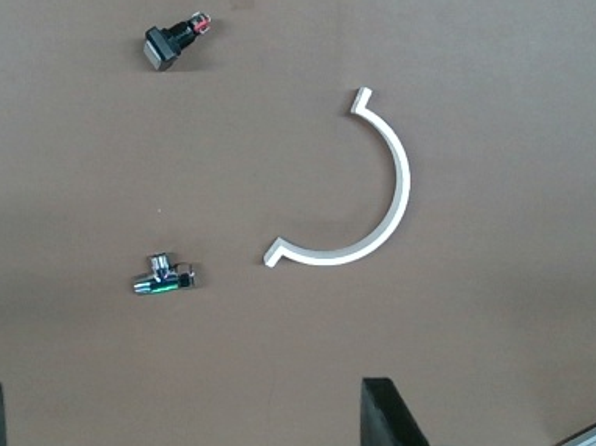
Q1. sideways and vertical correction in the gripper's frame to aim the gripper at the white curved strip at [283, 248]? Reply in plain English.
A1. You'd move 2.6 in right and 2.2 in down.

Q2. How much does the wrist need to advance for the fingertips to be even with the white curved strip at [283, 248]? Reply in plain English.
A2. 16.4 in.

